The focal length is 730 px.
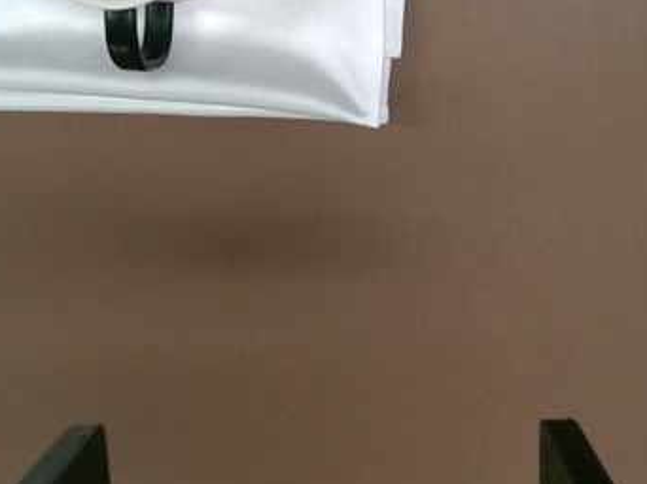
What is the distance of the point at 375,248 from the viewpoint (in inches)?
17.54

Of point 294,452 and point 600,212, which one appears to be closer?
point 600,212

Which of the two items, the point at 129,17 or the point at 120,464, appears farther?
the point at 120,464

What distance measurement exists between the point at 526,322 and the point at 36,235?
0.307 meters

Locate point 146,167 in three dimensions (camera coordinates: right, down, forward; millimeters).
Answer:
(-106, -46, 447)

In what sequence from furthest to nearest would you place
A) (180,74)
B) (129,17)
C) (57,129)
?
1. (57,129)
2. (180,74)
3. (129,17)

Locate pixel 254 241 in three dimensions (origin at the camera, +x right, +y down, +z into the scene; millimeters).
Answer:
(-41, -1, 453)

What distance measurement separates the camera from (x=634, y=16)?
0.388 m

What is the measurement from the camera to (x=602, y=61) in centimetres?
39.7

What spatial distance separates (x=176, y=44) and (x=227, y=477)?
0.282 m

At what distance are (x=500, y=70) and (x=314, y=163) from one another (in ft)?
0.396

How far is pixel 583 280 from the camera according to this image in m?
0.437

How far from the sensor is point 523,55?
402mm

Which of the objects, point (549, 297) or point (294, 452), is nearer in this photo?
point (549, 297)

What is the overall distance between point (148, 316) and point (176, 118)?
0.421ft

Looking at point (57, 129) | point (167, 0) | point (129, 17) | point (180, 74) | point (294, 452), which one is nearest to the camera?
point (129, 17)

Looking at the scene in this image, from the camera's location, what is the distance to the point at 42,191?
45.9 centimetres

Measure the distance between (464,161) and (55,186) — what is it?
24.8cm

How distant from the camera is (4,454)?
1.698 feet

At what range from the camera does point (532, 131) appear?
41.4 centimetres

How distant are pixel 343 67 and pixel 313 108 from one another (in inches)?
1.14

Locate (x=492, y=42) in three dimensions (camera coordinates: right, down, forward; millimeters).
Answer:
(96, -113, 401)

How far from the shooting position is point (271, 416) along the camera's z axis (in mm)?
487
